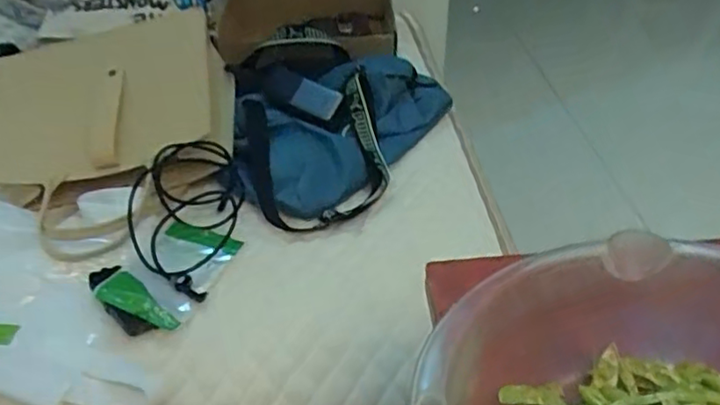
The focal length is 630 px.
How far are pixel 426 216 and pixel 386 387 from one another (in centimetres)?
23.6

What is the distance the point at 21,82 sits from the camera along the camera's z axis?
3.573 feet

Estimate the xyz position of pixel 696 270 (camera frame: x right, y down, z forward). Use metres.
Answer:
(0.203, 0.041, 0.383)

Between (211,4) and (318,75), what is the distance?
291 millimetres

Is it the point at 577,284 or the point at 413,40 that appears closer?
the point at 577,284

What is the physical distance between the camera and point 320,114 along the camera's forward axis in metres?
0.963

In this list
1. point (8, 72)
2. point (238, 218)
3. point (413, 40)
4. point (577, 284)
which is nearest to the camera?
point (577, 284)

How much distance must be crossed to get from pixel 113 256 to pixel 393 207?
36.8 cm

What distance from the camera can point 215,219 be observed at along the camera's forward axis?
89.6cm

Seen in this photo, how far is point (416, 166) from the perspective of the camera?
3.140 feet

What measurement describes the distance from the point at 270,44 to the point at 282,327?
1.590 ft

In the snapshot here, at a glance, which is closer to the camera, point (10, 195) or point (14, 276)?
point (14, 276)

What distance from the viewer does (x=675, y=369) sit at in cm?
39.8

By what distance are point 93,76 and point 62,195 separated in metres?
0.313

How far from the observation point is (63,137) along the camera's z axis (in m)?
1.166

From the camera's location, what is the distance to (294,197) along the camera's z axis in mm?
867

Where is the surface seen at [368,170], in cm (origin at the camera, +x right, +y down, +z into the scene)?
(1.2, -4.5, 90.3)

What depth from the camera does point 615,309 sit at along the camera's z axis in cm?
40.0

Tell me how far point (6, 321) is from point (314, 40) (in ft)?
2.041

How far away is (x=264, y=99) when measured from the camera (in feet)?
3.192

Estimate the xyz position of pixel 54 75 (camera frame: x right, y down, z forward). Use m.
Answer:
(-0.527, -0.220, 1.089)

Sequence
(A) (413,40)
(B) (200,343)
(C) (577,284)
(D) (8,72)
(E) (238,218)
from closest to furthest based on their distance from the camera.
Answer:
(C) (577,284)
(B) (200,343)
(E) (238,218)
(D) (8,72)
(A) (413,40)

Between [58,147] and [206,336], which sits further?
[58,147]
